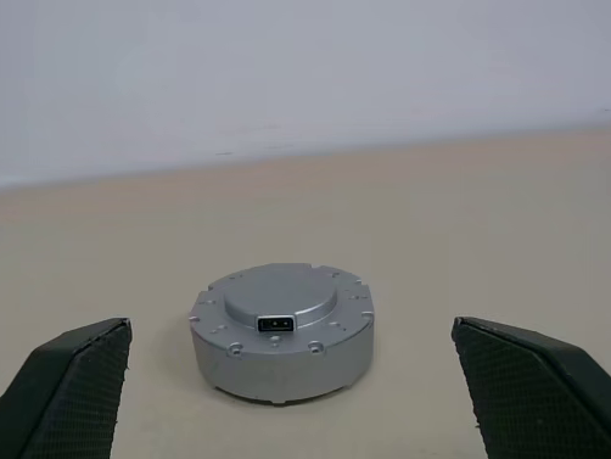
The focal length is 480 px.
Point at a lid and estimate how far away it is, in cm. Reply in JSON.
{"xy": [276, 297], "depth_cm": 22.0}
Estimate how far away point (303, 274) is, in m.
0.238
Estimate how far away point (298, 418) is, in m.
0.204
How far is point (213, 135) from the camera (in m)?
0.571
